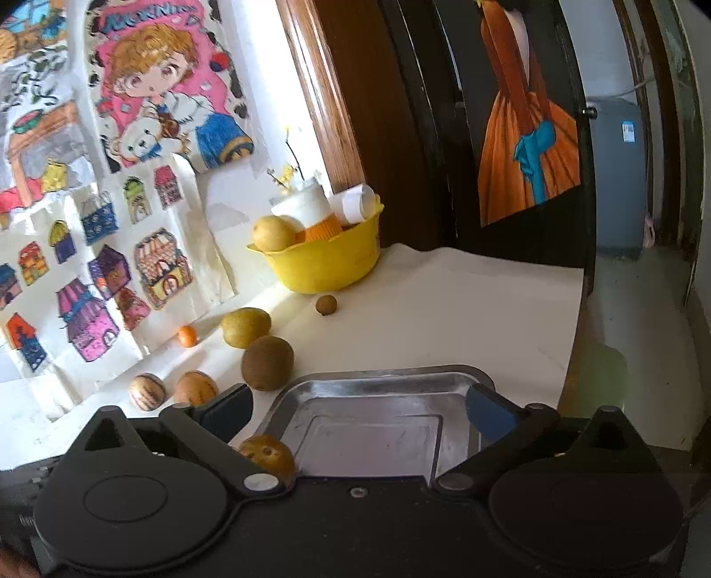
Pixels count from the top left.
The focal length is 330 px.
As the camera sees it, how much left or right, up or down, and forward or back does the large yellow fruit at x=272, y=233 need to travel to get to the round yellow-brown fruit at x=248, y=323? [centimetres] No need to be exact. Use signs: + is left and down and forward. (+3, +12, -1)
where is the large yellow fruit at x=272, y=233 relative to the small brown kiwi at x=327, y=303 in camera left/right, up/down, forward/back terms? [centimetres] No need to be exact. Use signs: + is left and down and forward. (+7, -9, -3)
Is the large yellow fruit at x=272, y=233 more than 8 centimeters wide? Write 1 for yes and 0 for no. 0
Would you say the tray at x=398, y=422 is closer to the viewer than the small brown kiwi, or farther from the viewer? closer
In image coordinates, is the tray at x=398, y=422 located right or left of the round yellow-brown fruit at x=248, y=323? right
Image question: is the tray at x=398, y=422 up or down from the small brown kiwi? down
